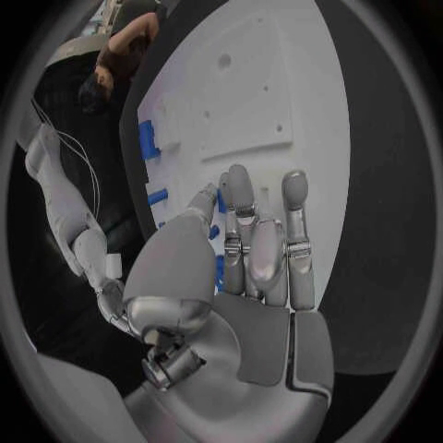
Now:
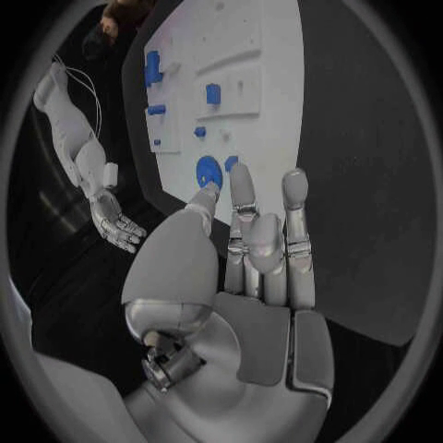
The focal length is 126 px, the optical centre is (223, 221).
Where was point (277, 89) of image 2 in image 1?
[313, 194]
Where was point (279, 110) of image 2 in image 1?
[314, 222]
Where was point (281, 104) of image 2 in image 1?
[318, 215]
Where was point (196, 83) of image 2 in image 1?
[201, 170]
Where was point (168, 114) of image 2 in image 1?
[171, 200]
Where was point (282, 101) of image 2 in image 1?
[319, 210]
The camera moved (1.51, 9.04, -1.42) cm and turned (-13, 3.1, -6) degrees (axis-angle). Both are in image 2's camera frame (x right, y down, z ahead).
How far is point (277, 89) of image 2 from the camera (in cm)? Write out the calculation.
In image 1: (313, 194)
Lens distortion: too large to triangulate
Depth ≈ 10.7 cm
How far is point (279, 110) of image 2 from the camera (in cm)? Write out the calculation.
In image 1: (314, 222)
Lens distortion: too large to triangulate
Depth ≈ 11.8 cm
